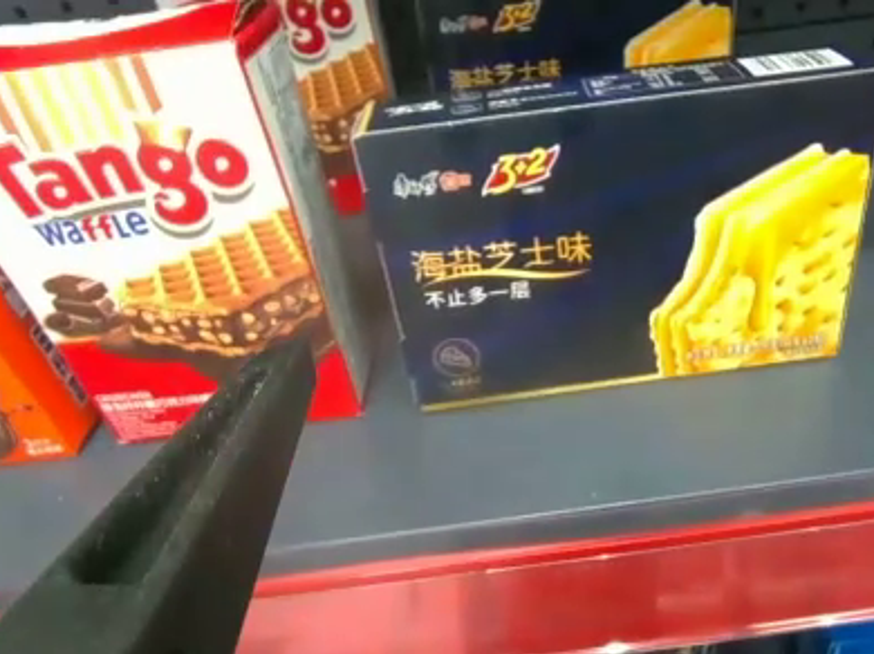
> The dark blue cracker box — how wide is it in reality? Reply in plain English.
10 cm or so.
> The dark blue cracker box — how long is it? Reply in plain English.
Roughly 15 cm.
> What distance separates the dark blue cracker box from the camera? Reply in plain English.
Looks like 22 cm.
